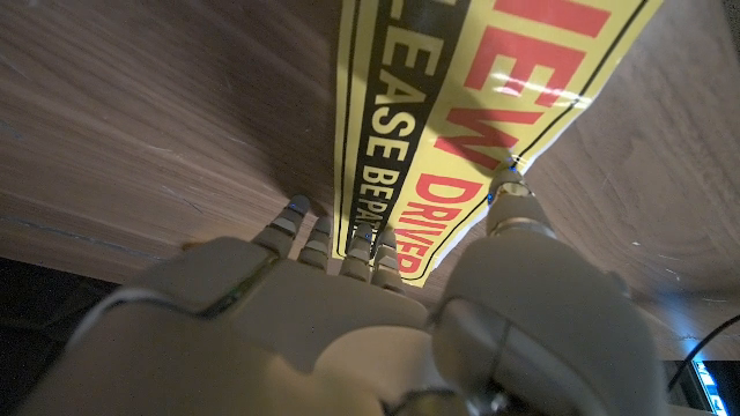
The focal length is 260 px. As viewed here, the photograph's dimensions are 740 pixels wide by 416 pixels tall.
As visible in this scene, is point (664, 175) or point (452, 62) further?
point (664, 175)

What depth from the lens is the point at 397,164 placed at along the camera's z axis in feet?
0.465

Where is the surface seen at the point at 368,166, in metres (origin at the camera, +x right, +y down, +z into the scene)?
(-0.004, -0.026, 0.145)

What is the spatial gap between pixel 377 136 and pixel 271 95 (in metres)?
0.055

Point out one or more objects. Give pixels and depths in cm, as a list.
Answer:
- sticker (463, 104): 11.1 cm

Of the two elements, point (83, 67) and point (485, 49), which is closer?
point (485, 49)

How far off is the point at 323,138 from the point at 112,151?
15.0 cm

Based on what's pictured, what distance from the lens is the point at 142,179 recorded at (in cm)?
19.6

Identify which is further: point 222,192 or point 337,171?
point 222,192

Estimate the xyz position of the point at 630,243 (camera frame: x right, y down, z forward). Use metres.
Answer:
(0.197, 0.019, 0.197)

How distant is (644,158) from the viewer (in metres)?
0.132

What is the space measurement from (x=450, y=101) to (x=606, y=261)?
8.67 inches

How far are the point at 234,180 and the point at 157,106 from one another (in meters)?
0.058

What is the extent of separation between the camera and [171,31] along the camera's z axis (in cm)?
10.6

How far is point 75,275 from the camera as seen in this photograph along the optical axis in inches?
19.00

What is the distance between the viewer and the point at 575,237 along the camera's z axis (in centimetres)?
19.8

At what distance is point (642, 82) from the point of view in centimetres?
10.2

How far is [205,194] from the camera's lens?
0.205m
